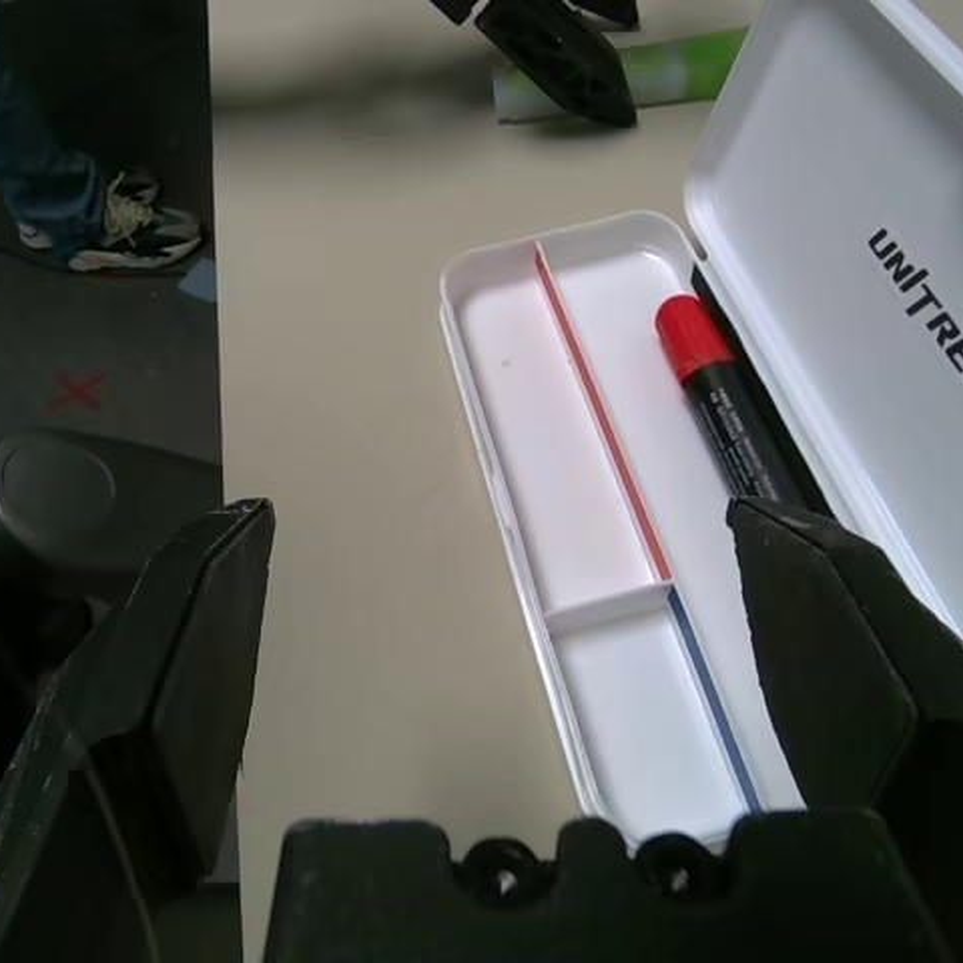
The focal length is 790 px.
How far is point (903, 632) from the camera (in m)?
0.083
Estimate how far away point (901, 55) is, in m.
0.186
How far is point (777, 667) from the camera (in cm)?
10.4
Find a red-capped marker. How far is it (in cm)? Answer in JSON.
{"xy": [749, 460], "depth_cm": 22.1}
